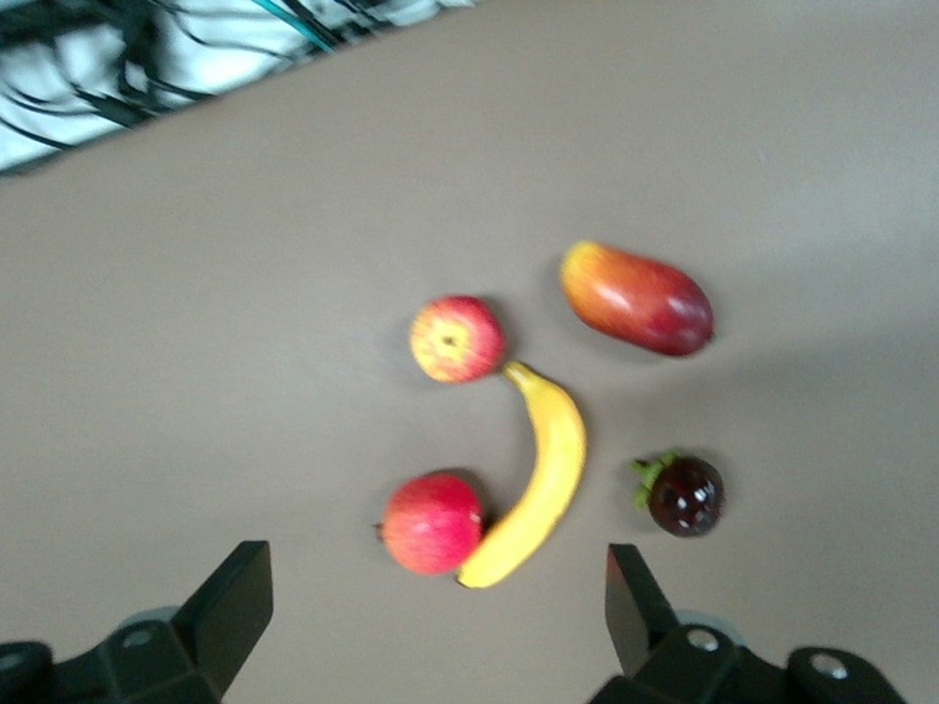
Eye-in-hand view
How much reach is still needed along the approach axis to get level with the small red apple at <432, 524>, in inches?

10.1 inches

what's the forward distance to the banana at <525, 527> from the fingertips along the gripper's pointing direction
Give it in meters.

0.277 meters

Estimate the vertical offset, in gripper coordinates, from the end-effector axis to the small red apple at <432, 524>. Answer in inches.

3.4 inches down

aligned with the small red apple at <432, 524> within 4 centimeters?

no

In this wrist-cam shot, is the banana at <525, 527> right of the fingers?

yes

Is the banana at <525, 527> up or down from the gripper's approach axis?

down

